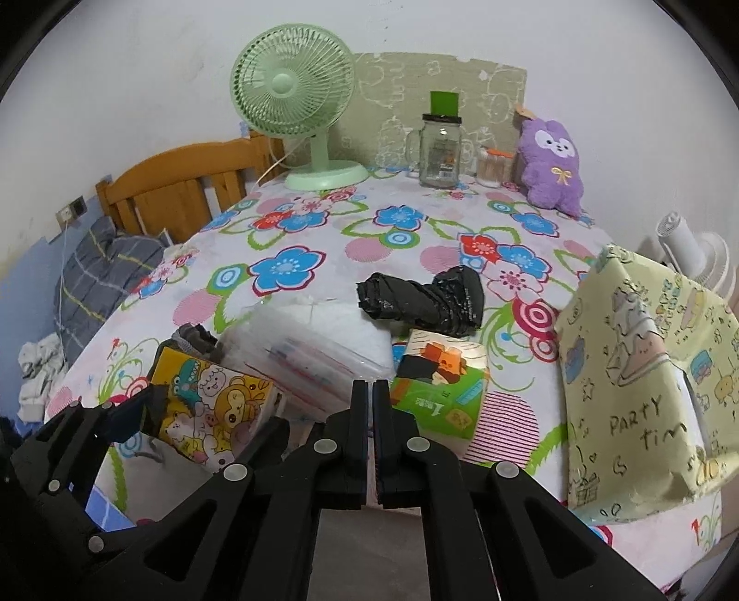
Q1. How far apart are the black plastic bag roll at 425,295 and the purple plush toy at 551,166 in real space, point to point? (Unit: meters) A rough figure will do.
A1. 0.45m

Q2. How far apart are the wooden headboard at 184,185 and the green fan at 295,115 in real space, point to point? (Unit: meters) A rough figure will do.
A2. 0.56m

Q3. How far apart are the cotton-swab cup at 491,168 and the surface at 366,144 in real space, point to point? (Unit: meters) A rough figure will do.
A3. 0.28m

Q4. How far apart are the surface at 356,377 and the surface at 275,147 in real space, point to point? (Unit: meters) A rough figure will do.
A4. 0.65m

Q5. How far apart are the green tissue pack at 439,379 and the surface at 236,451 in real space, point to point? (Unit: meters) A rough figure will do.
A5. 0.12m

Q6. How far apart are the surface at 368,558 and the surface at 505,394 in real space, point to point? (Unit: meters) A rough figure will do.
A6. 0.14m

